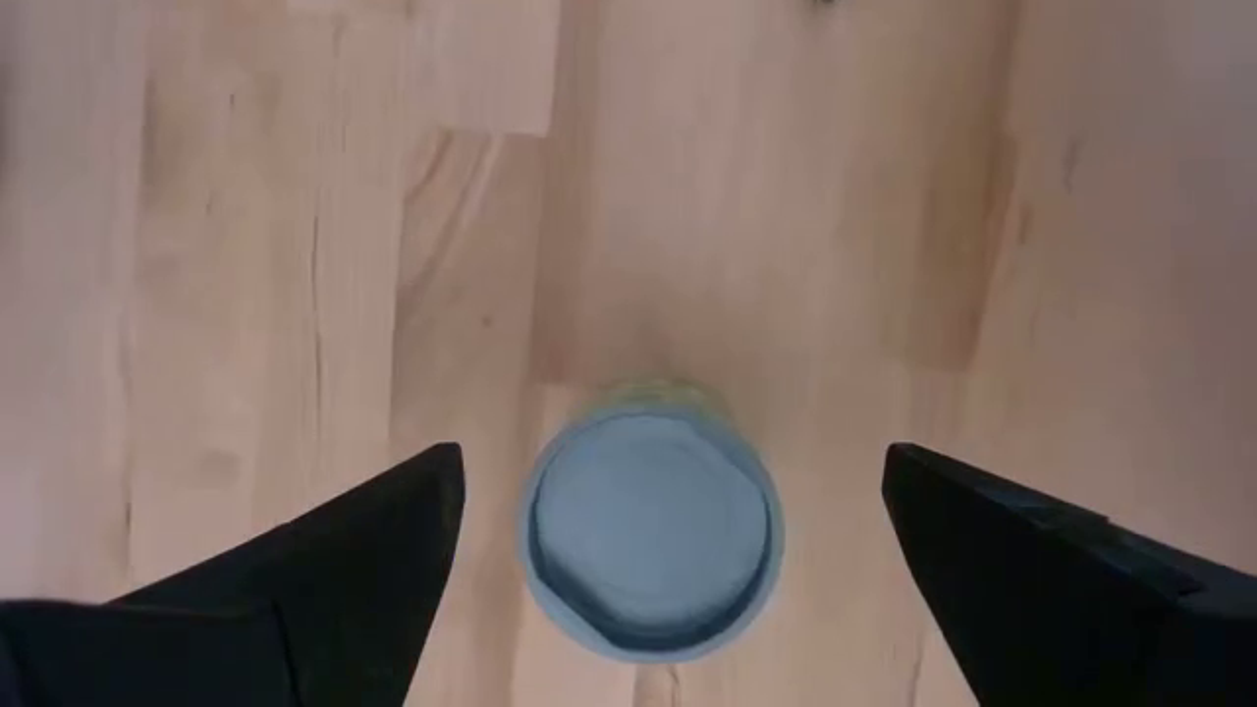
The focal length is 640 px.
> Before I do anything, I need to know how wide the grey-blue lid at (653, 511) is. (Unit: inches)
2.4 inches
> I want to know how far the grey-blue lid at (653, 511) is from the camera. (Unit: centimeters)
15.6 centimeters
